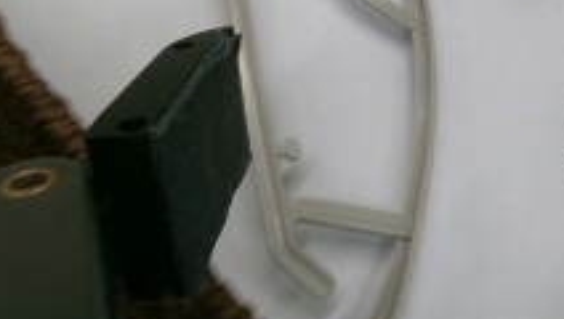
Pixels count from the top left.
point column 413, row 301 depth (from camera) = 23.0 cm
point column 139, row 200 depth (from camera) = 8.4 cm
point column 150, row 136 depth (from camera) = 8.0 cm
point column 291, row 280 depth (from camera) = 23.3 cm
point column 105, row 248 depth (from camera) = 7.8 cm
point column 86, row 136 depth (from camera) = 8.2 cm
